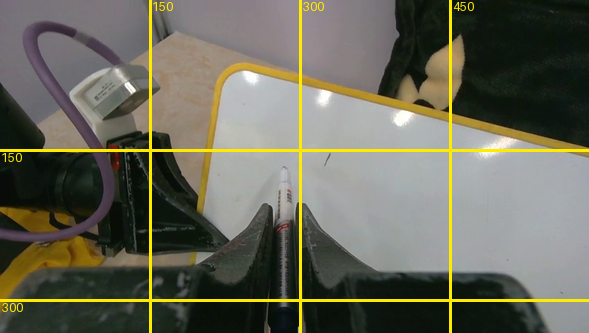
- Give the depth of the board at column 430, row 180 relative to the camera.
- Roughly 22.7 centimeters.
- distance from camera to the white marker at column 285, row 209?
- Estimated at 14.6 centimeters.
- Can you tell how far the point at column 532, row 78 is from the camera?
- Its depth is about 24.8 centimeters.
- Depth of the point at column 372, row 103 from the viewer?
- Approximately 22.4 centimeters.
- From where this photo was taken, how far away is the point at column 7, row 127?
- The camera is 21.3 centimeters from the point at column 7, row 127.
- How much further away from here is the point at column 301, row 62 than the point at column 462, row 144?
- Approximately 42.2 centimeters.
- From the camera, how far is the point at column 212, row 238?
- Looks like 26.8 centimeters.
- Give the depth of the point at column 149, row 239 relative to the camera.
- Its depth is about 25.9 centimeters.
